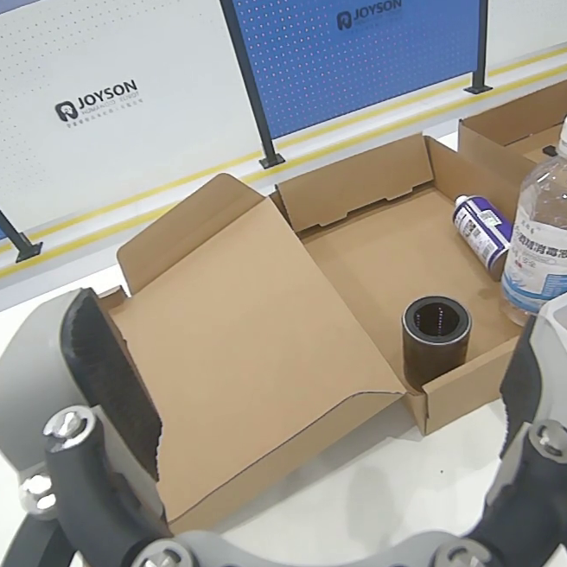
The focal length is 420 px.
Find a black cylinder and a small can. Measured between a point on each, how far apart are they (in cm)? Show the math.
Black cylinder: at (436, 322), depth ≈ 32.5 cm
Small can: at (478, 220), depth ≈ 42.5 cm
Difference in the image plane ≈ 12.3 cm
Depth difference = 42.5 - 32.5 = 10.0 cm
Straight-line distance = √(difference in the image plane² + depth difference²) = √(12.3² + 10.0²) = 15.9 cm
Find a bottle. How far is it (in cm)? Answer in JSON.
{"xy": [566, 201], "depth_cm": 28.1}
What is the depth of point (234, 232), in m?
0.478
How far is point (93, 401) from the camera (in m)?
0.089
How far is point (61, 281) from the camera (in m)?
2.036
